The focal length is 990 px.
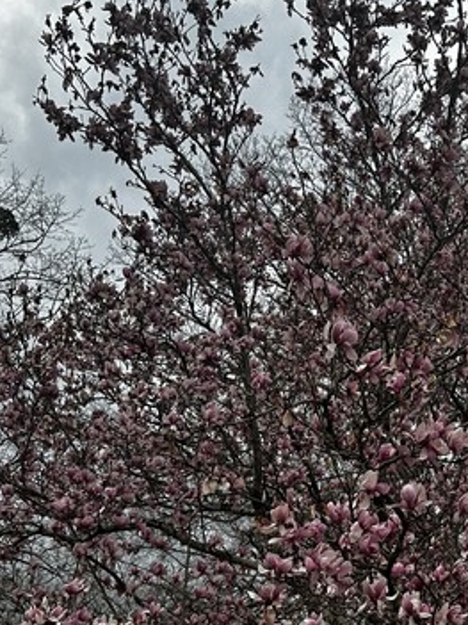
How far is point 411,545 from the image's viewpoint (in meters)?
3.77

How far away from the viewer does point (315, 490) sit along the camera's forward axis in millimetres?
3798

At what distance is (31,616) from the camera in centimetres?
457

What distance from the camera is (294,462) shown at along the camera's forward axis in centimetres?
514

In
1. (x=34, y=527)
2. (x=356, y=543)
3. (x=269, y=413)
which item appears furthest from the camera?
(x=34, y=527)

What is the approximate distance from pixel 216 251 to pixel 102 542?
5.98ft

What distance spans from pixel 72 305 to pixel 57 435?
0.88m

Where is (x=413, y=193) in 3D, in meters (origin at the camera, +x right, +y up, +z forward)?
(1.03, 0.68, 5.74)

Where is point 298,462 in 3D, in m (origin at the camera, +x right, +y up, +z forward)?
(0.32, -0.76, 5.05)

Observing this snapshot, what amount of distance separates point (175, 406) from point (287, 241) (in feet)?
6.66

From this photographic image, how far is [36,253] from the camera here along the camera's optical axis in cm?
1438

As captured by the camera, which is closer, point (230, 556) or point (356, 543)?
point (356, 543)

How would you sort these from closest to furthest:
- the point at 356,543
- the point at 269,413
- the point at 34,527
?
the point at 356,543
the point at 269,413
the point at 34,527

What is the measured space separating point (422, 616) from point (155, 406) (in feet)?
11.3

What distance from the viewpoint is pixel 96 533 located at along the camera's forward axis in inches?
224

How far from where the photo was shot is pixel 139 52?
6.10 meters

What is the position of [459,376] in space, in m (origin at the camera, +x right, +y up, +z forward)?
(1.09, -0.31, 4.74)

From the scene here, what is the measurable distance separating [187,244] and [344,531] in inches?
121

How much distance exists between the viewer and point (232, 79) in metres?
6.08

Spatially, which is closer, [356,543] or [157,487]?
[356,543]

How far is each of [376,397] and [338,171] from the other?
7.96 ft

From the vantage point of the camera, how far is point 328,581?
10.0 ft

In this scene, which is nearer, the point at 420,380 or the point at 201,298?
the point at 420,380
